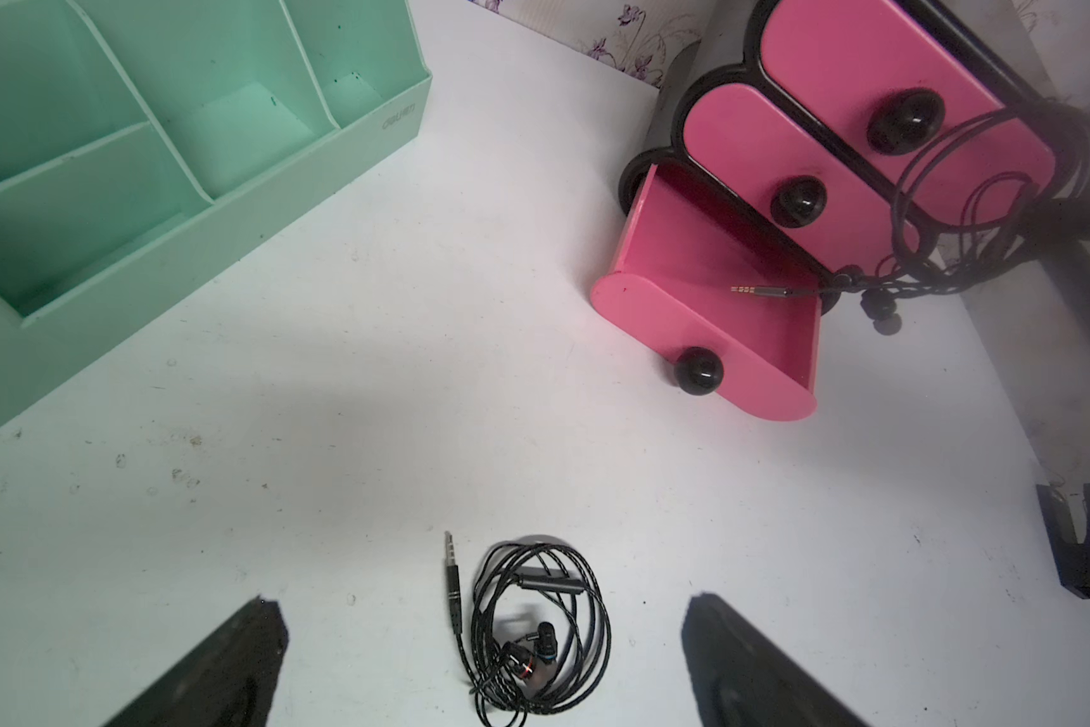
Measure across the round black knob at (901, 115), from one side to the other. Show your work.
Actual size ≈ 2.8 cm
Edge pixels: (890, 99), (922, 146)
Apparent size = √((922 − 890)² + (146 − 99)²) = 57 px
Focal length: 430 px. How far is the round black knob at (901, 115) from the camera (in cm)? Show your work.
Depth = focal length × actual size ÷ apparent size = 430 × 2.8 ÷ 57 = 21.1 cm
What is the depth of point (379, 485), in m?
0.216
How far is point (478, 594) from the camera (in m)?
0.212
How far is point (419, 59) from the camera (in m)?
0.267
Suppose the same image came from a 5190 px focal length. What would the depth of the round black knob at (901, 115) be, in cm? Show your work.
Depth = focal length × actual size ÷ apparent size = 5190 × 2.8 ÷ 57 = 254.9 cm
